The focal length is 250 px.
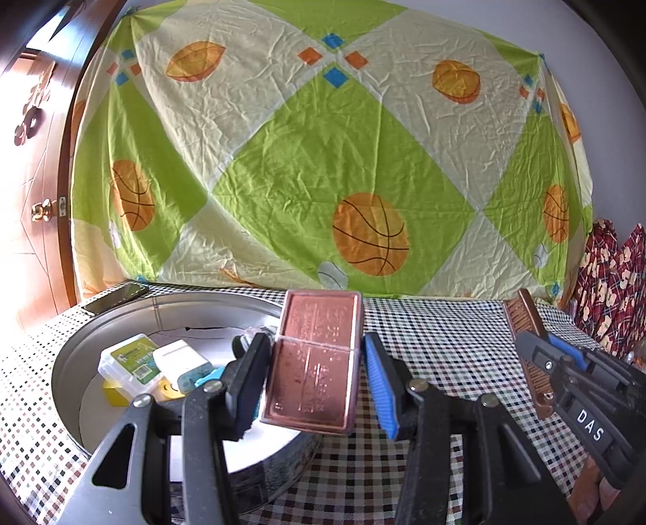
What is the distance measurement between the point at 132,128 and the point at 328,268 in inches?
21.78

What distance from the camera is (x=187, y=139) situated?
385 mm

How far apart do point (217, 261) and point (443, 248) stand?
468 millimetres

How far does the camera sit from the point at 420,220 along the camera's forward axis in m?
0.441

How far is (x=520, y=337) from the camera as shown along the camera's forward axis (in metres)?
0.127

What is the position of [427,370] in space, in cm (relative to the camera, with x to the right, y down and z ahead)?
(14.3, 12.0, 27.7)

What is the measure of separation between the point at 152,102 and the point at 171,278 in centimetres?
40.7

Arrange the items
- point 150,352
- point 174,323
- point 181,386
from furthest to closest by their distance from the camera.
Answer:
point 174,323
point 150,352
point 181,386

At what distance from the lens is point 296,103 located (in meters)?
0.370

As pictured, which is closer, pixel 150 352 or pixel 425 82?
pixel 150 352

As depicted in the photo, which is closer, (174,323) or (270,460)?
(270,460)

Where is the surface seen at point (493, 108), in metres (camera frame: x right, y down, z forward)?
(0.407, -0.386, 0.354)

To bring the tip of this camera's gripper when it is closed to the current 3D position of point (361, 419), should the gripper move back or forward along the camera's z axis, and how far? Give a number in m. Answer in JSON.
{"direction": "forward", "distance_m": 0.071}

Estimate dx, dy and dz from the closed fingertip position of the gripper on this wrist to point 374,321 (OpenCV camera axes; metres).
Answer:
(0.100, 0.042, 0.276)

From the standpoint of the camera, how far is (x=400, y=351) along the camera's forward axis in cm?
32.3

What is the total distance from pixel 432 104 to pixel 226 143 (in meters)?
0.412

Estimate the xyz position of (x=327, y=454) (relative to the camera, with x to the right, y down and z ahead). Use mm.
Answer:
(9, 146, 163)

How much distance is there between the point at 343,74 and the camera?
1.148ft

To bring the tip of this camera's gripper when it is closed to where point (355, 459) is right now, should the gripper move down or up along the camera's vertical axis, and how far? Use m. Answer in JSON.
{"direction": "down", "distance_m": 0.114}

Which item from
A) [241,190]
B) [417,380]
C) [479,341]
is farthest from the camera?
[241,190]

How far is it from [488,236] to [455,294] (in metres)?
0.155

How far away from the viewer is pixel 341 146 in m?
0.396

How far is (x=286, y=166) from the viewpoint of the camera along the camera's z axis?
0.409 meters

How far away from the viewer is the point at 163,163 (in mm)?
404

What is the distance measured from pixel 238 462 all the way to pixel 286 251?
384mm

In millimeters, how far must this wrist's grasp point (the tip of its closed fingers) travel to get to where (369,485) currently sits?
129

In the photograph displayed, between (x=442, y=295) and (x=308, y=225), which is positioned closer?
(x=308, y=225)
